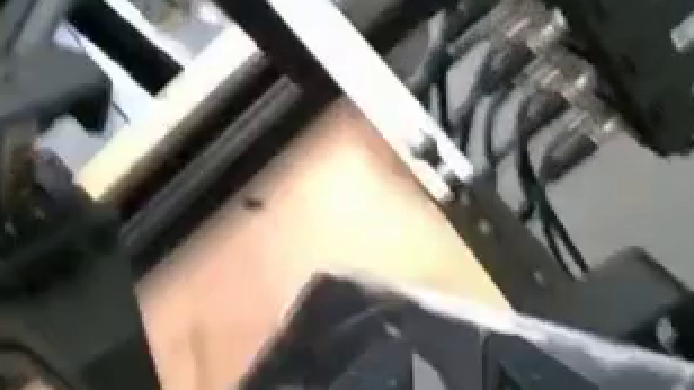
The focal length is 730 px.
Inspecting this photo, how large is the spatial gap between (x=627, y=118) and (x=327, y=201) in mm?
207

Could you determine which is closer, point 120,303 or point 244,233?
point 120,303

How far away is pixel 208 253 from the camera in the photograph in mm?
359

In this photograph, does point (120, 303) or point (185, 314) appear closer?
point (120, 303)

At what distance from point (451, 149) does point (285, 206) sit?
95mm

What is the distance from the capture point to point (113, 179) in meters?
0.429

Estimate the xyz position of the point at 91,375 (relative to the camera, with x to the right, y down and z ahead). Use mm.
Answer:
(-83, 59, 236)

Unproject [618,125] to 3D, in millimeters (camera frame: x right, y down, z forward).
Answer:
(165, -42, 439)

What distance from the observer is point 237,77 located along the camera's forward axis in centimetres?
40.1

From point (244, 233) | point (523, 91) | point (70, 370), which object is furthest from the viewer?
point (523, 91)

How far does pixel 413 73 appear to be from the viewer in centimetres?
36.8

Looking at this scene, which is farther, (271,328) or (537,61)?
(537,61)

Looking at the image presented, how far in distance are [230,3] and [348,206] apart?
10.4 cm

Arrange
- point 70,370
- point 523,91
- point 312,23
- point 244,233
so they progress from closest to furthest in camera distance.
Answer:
point 70,370 < point 312,23 < point 244,233 < point 523,91

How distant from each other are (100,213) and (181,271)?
11.4 cm

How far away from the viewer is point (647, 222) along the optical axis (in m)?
1.152

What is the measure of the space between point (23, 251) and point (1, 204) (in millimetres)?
21

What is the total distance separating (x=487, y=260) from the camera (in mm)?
246

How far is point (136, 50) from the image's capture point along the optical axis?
1.073 metres

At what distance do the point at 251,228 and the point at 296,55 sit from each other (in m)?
0.085

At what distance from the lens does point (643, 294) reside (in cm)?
19.7

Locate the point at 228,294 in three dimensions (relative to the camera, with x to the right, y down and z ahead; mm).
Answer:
(-53, 45, 329)

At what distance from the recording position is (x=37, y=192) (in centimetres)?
23.9
